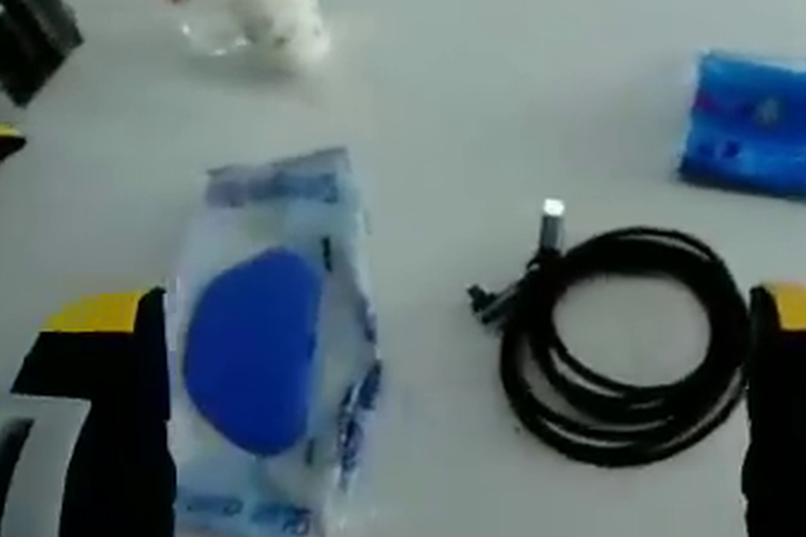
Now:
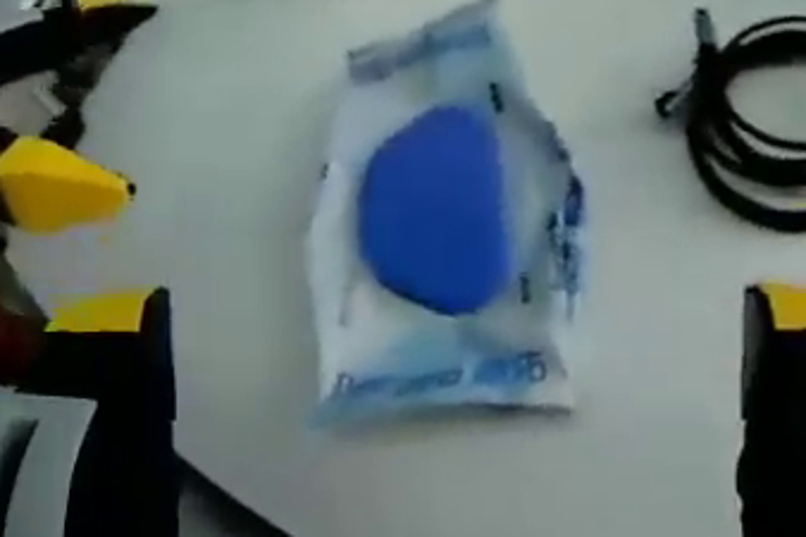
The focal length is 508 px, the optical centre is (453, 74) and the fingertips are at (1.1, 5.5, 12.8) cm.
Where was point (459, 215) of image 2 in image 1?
[270, 363]
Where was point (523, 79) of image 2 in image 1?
[354, 245]
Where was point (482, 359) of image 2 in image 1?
[261, 500]
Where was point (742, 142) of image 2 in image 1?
[554, 364]
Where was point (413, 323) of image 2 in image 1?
[215, 448]
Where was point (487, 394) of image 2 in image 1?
[257, 534]
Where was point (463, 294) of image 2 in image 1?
[260, 437]
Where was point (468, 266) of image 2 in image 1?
[268, 413]
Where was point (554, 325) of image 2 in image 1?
[325, 493]
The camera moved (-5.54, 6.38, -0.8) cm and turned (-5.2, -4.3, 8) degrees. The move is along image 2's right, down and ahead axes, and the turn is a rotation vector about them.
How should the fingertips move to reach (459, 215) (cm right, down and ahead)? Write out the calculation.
In image 1: (270, 363)
Lens distortion: too large to triangulate
Depth ≈ 21.9 cm
Right of the camera ≈ 0.2 cm
Down from the camera ≈ 6.3 cm
From the fingertips = (right, down, depth) - fingertips = (0.2, 6.3, 21.9) - (1.1, 5.5, 12.8) = (-0.9, 0.8, 9.1) cm
Between the fingers? no
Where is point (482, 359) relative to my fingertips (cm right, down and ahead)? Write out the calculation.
In image 1: (261, 500)
Lens distortion: too large to triangulate
Depth ≈ 17.4 cm
Right of the camera ≈ 1.1 cm
Down from the camera ≈ 11.0 cm
From the fingertips = (right, down, depth) - fingertips = (1.1, 11.0, 17.4) - (1.1, 5.5, 12.8) = (0.0, 5.5, 4.6) cm
Between the fingers? no
